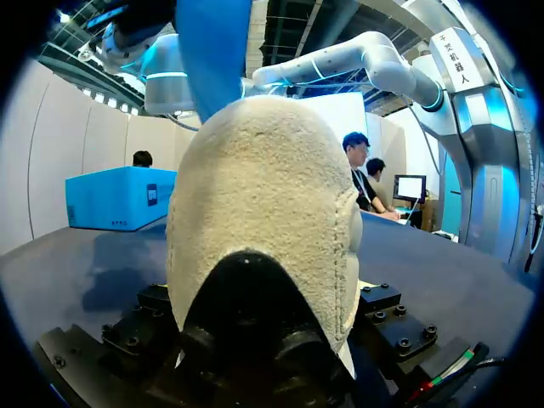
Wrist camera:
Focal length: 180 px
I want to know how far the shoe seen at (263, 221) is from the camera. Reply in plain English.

6.0cm or so.

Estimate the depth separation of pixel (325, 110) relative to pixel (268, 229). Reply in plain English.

Looks like 158.8cm.

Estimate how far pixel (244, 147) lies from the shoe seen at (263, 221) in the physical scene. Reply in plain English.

About 2.8cm apart.

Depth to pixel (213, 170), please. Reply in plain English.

6.4cm, roughly.

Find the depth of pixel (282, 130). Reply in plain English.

I'd say 6.3cm.

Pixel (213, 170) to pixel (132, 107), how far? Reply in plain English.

Close to 725.9cm.

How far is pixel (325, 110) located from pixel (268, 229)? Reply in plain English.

Estimated: 199.1cm.

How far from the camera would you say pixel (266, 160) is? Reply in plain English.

Roughly 6.3cm from the viewpoint.

